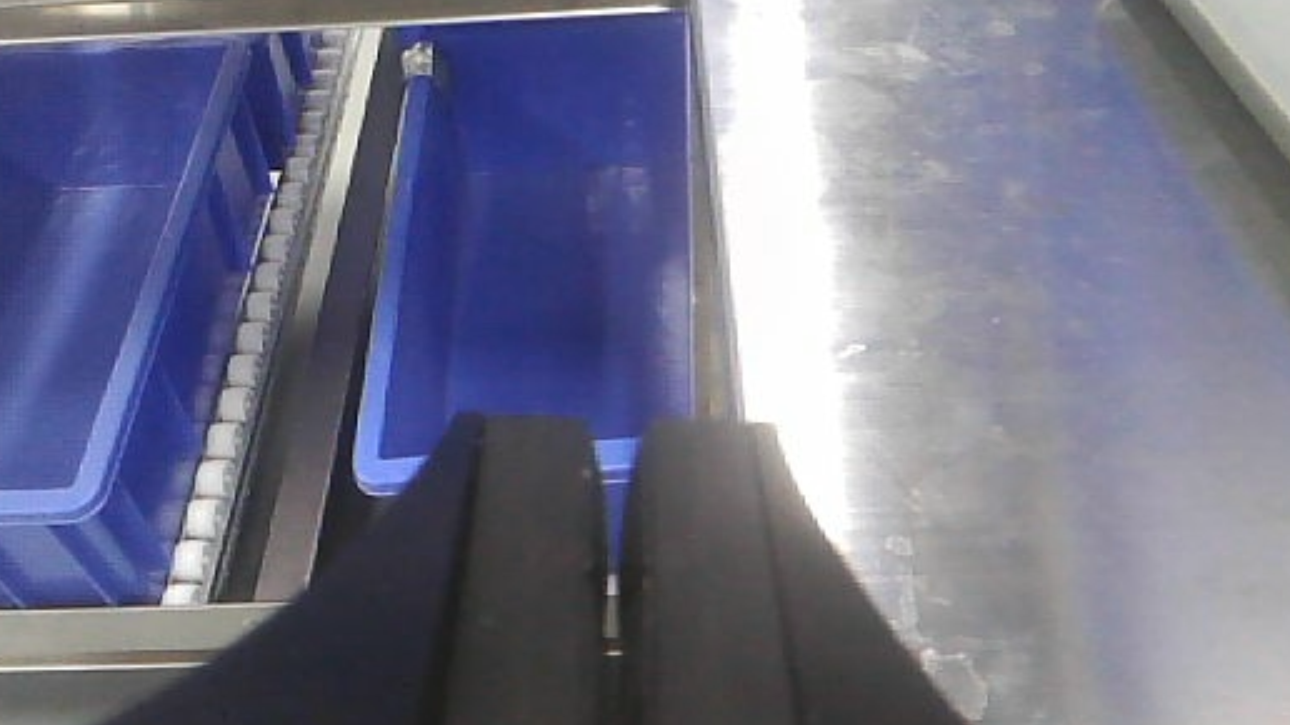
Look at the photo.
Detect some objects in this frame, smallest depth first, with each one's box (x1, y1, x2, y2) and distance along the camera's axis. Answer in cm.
blue plastic bin: [355, 15, 692, 495]; 108.7 cm
blue plastic bin: [248, 35, 302, 168]; 113.3 cm

